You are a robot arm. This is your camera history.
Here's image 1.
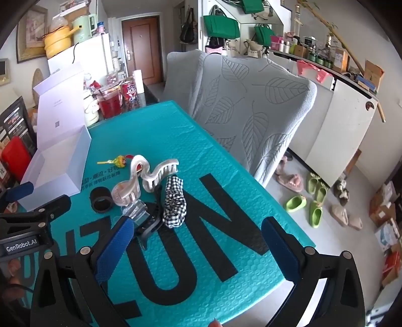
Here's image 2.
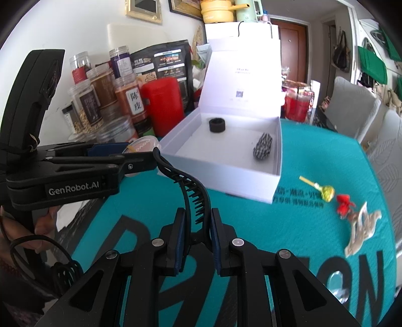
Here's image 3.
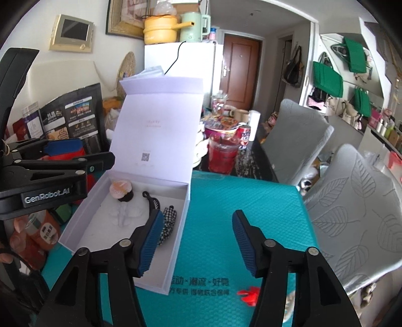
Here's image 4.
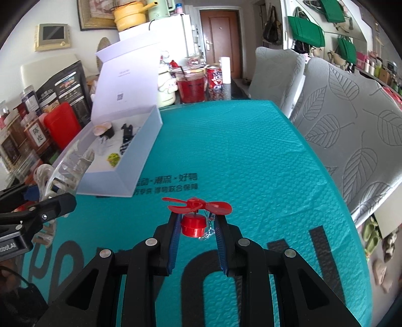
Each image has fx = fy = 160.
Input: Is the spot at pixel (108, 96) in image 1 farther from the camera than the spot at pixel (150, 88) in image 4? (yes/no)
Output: Yes.
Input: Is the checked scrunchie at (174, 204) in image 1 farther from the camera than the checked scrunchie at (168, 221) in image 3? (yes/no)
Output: No.
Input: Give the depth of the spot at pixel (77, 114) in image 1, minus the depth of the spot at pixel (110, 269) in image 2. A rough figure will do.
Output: 30 cm.
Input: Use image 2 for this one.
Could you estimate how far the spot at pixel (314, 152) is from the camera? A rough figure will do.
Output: Roughly 30 cm.
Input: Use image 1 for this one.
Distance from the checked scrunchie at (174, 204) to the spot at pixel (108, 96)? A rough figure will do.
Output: Roughly 46 cm.
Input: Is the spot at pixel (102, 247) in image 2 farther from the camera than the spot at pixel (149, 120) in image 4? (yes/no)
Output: No.
